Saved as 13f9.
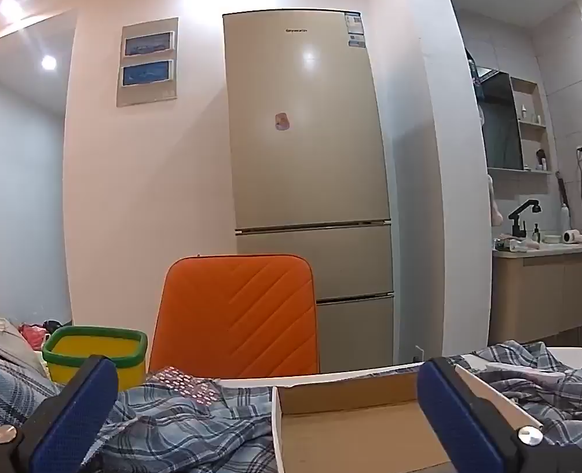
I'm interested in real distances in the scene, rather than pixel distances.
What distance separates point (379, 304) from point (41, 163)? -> 3.23 m
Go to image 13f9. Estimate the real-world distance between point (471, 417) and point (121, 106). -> 1.90 m
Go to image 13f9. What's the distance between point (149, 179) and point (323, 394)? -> 1.48 m
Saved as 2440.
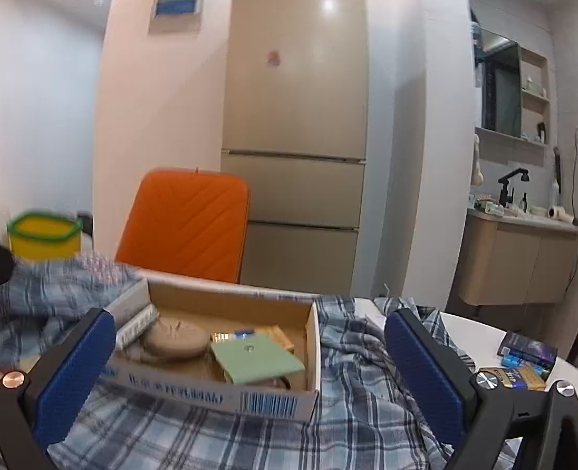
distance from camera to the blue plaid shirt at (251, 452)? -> 0.22 m
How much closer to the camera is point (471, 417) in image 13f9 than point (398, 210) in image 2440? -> 1.40 m
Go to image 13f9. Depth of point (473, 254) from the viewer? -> 1.29 m
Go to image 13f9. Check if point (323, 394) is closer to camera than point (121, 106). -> yep
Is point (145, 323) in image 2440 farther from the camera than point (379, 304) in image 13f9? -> nope
